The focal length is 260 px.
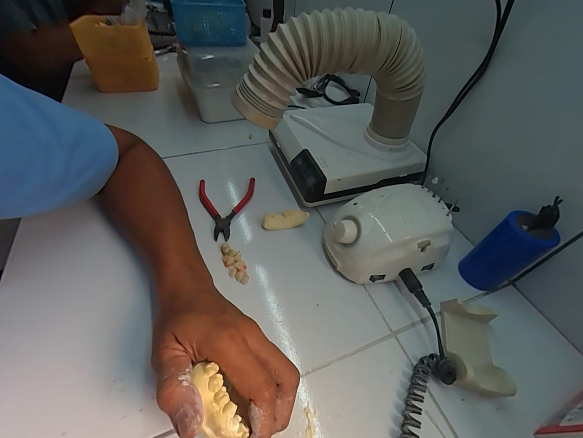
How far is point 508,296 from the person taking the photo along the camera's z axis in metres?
0.333

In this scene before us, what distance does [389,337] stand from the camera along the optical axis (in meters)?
0.294

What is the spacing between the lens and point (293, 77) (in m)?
0.267

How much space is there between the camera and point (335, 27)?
25.4 cm

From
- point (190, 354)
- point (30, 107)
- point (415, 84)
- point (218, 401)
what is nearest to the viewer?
point (218, 401)

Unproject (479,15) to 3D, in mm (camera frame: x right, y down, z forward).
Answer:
(214, -232, 299)

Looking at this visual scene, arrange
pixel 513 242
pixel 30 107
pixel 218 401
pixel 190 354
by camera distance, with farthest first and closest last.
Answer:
1. pixel 513 242
2. pixel 30 107
3. pixel 190 354
4. pixel 218 401

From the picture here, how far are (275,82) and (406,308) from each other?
0.971 ft

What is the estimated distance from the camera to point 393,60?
0.950 ft

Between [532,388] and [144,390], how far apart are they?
400mm

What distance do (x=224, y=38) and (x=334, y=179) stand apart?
345 millimetres

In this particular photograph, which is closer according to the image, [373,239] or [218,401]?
[218,401]

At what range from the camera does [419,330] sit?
0.993ft

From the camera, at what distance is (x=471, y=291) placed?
1.119 feet

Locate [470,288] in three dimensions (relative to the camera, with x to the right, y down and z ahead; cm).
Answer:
(23.4, 9.1, 34.3)

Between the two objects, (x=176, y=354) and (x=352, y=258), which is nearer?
(x=176, y=354)

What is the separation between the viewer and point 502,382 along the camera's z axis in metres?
0.246

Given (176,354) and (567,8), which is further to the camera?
(567,8)

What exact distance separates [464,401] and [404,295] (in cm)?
11.2

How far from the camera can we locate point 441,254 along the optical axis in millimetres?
323

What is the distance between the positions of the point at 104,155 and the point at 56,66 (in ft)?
1.786

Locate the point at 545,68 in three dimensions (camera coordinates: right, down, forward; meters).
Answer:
(0.297, -0.176, 0.306)

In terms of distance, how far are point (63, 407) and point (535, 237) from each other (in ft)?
1.583
